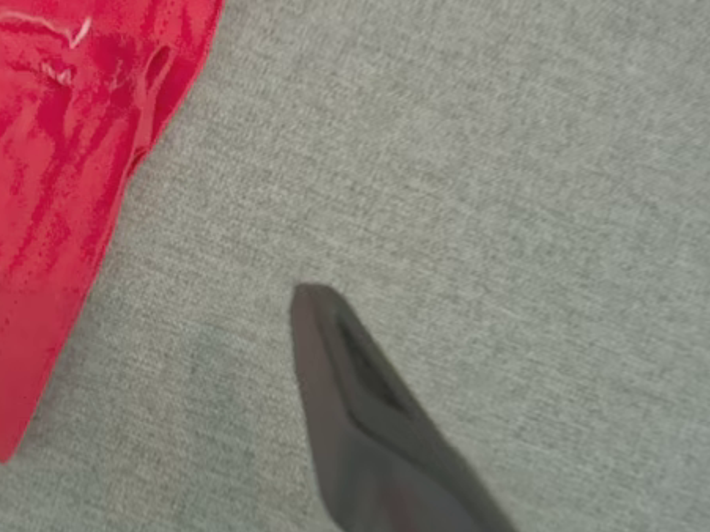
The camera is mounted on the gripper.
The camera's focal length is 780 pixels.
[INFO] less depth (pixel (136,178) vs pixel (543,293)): pixel (136,178)
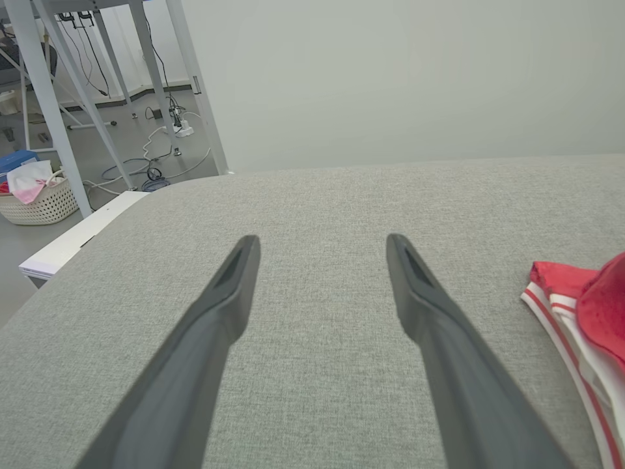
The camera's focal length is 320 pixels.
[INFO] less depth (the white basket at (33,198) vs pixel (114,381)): pixel (114,381)
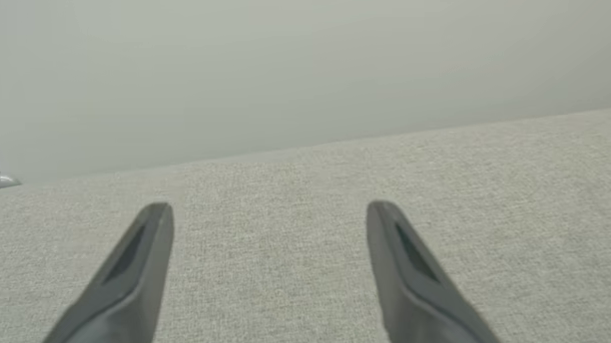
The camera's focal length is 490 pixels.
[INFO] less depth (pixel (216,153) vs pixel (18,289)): pixel (18,289)
